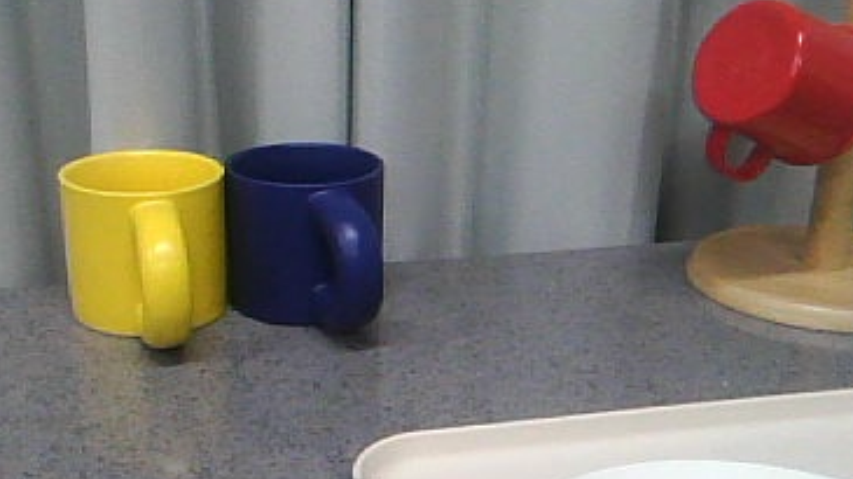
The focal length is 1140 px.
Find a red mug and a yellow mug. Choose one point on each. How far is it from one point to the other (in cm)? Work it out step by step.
Red mug: at (784, 80), depth ≈ 55.5 cm
Yellow mug: at (143, 244), depth ≈ 56.7 cm
Gap in the image plane ≈ 32.0 cm
Depth gap = 56.7 − 55.5 = 1.2 cm
Straight-line distance = √(gap in the image plane² + depth gap²) = √(32.0² + 1.2²) = 32.0 cm
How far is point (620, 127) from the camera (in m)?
0.707
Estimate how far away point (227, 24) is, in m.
0.669
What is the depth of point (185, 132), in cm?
66.9
